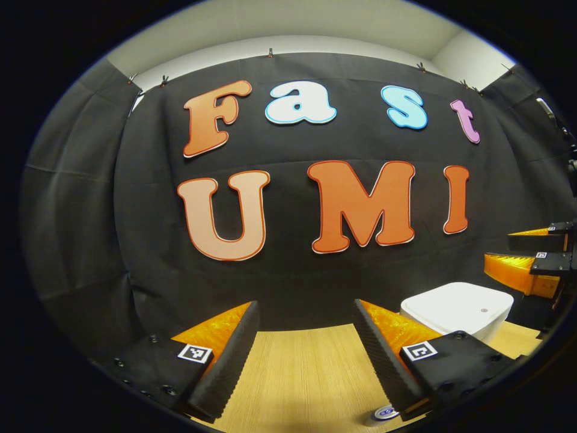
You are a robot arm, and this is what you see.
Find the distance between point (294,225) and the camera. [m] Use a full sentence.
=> The camera is separated from point (294,225) by 0.569 metres.
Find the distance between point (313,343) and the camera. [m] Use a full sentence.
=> The camera is separated from point (313,343) by 0.497 metres.
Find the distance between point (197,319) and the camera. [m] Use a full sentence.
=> The camera is separated from point (197,319) by 0.588 metres.
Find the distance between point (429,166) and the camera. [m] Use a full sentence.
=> The camera is separated from point (429,166) by 0.517 metres.
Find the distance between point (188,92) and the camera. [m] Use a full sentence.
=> The camera is separated from point (188,92) by 0.584 metres.
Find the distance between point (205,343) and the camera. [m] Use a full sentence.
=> The camera is separated from point (205,343) by 0.073 metres.
